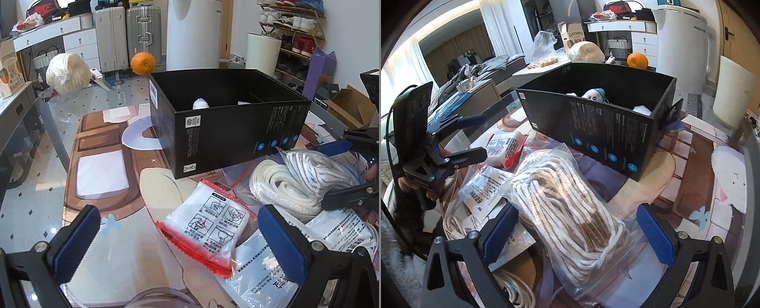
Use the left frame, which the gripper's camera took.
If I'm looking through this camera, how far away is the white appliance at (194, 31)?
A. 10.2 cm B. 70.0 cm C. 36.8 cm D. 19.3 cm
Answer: C
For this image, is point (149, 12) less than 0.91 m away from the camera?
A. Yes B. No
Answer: B
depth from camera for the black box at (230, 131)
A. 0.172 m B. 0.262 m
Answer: A
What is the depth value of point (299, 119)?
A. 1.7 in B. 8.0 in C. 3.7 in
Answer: B
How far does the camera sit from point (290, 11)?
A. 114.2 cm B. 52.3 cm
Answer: A
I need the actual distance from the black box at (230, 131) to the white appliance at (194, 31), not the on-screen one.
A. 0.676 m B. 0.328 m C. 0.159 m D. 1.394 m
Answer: B
